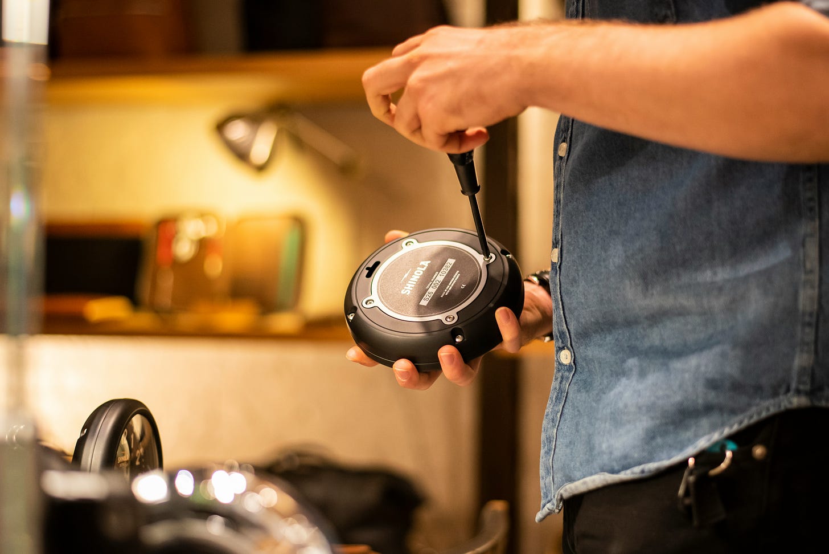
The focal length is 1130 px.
The width of the black round device located at (431,297) is 11.8cm.
The z-distance from the camera to the dark wristwatch located at (545,285) is 85.4cm.
The image puts the screwdriver located at (471,191) at a depth of 72.7cm.
Measured from the camera, the black round device located at (431,297) is 74.4cm away.
